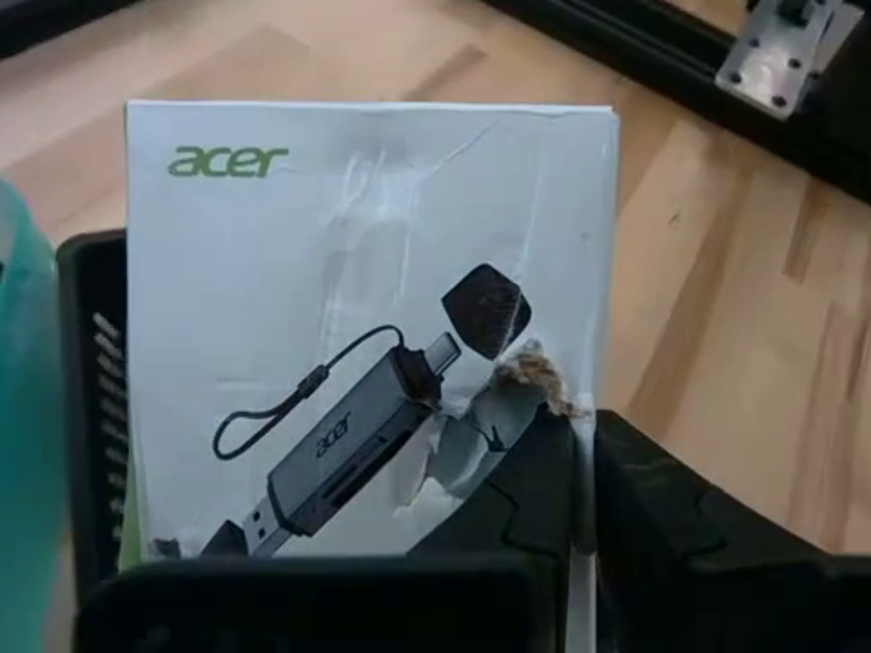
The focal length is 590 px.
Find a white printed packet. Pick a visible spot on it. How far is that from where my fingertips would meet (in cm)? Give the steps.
Where the fingertips would meet: pixel (580, 435), depth ~ 11.0 cm
White printed packet: pixel (367, 311), depth ~ 10.6 cm
Forward = object depth - fingertip depth = 10.6 - 11.0 = -0.4 cm
Right of the fingertips ~ -3.8 cm
Down from the fingertips ~ -2.3 cm
Straight-line distance = sqrt(forward**2 + right**2 + down**2) = sqrt((-0.4)**2 + (-3.8)**2 + (-2.3)**2) = 4.5 cm
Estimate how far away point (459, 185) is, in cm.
10.6
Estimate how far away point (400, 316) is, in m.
0.105
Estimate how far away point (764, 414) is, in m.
0.265
